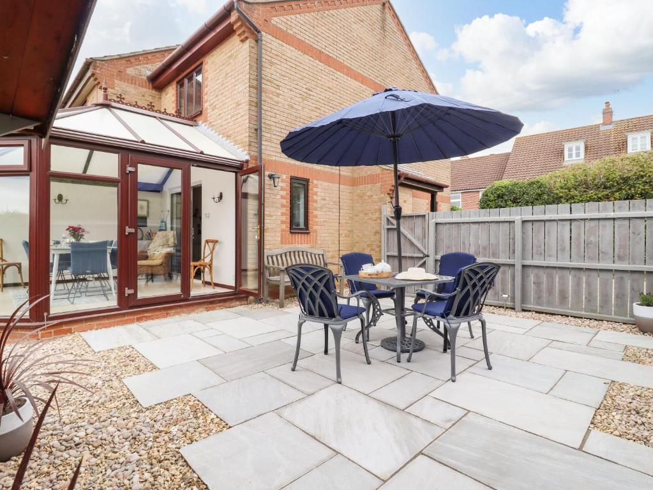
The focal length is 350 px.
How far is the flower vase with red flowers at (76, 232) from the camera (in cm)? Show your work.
Edges: (65, 230), (86, 230)
Actual size ≈ 31.7 cm
Size in the image = 86 - 65 = 21 px
Distance = focal length × actual size / size in the image = 350 × 31.7 / 21 = 528.3 cm
